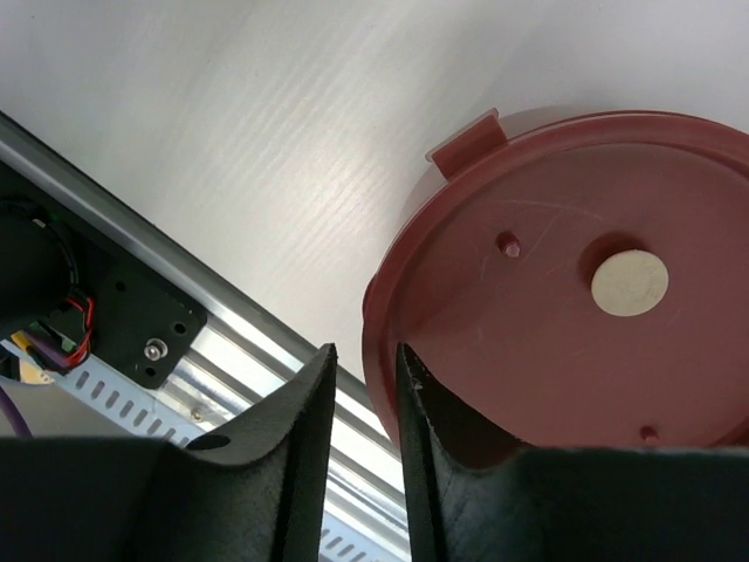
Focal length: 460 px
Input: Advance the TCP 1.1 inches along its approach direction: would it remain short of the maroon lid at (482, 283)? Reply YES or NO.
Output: NO.
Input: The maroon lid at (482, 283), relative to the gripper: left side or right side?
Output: Hmm, right.
